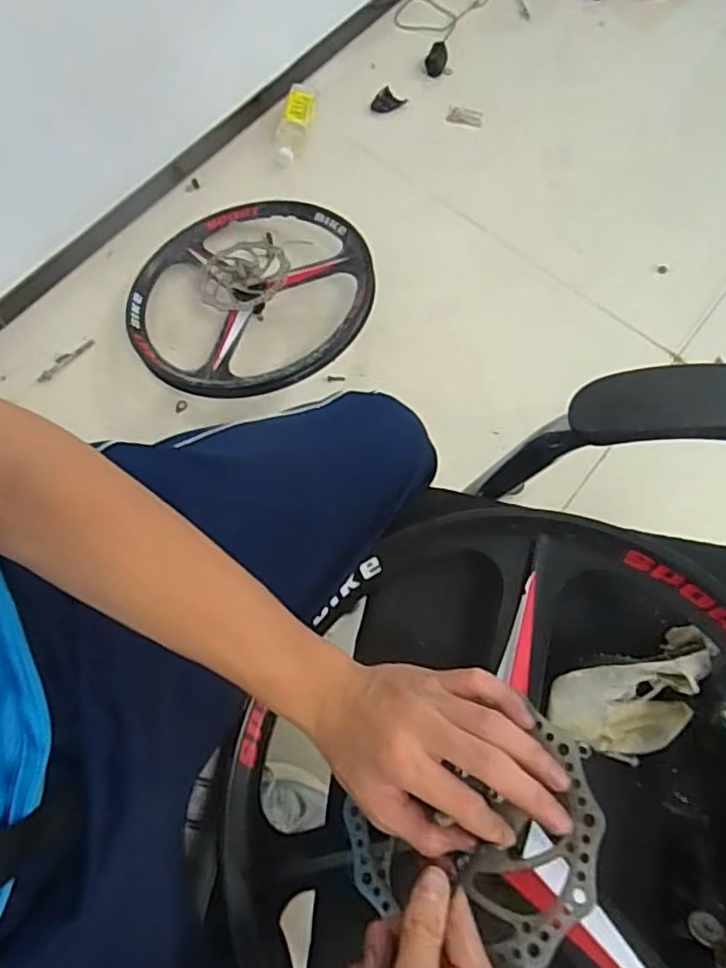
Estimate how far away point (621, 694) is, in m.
0.41
